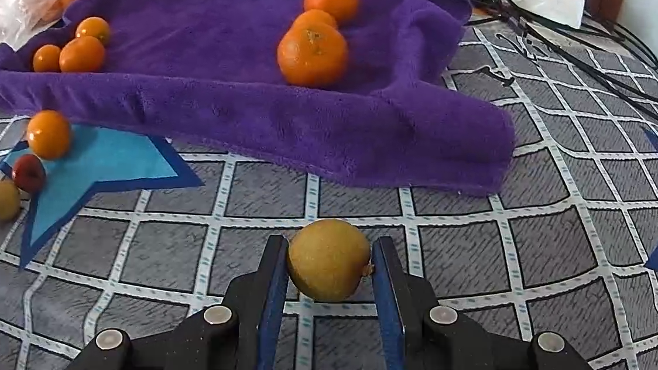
How wide is the dull yellow fruit seen at (328, 257) from the gripper's point of view?
25 mm or so.
Distance of the dull yellow fruit seen at (328, 257) from the lens?
Estimated at 106 mm.
Depth-wise, which is further back, the purple towel seen at (191, 64) or the orange seen at (48, 130)?
The more distant is the purple towel.
Taking depth into account, what's the distance between the orange seen at (48, 130) and the dull yellow fruit seen at (328, 257)?
Approximately 185 mm.
